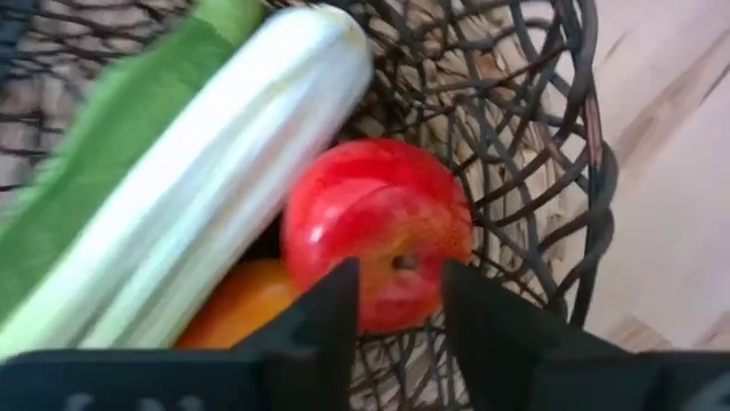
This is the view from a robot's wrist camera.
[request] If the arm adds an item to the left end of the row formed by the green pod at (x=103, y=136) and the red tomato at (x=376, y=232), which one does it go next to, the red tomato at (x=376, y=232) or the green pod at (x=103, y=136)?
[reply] the green pod
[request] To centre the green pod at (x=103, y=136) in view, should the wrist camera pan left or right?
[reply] left
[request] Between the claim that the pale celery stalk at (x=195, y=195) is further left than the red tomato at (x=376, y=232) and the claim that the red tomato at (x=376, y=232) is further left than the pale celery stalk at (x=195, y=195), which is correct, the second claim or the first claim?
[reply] the first claim
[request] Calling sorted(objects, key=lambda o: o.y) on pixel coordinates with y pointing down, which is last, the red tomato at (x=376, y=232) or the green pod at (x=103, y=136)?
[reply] the red tomato
